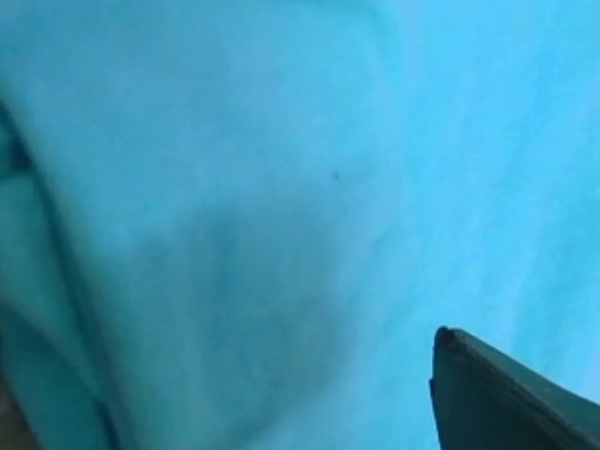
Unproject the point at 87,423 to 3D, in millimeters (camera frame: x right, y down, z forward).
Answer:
(-42, 40, 150)

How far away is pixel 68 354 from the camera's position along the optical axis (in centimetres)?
14.2

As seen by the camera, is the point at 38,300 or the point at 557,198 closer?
the point at 38,300

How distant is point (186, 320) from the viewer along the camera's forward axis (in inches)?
6.06

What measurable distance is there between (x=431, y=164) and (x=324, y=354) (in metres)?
0.062

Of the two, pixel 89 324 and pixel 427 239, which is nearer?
pixel 89 324

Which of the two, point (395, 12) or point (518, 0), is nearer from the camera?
point (395, 12)

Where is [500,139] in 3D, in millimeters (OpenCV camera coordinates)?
(59, -25, 235)

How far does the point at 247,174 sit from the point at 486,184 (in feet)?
0.310

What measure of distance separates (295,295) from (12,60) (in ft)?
0.266

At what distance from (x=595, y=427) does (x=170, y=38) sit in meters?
0.103

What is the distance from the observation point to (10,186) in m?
0.132

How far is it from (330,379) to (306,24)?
0.276 ft

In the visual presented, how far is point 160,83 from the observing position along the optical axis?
150 millimetres

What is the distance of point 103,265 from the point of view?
139 millimetres

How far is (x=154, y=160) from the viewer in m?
0.147

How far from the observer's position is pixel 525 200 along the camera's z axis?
0.810ft

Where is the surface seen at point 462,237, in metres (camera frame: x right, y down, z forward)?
(0.046, 0.004, 0.226)

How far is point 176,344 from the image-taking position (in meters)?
0.153

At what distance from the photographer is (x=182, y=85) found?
15.3 cm

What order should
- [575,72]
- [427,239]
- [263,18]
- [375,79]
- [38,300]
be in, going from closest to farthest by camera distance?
1. [38,300]
2. [263,18]
3. [375,79]
4. [427,239]
5. [575,72]

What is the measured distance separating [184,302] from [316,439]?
0.057 meters

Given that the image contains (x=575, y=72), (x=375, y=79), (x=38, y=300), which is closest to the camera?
(x=38, y=300)
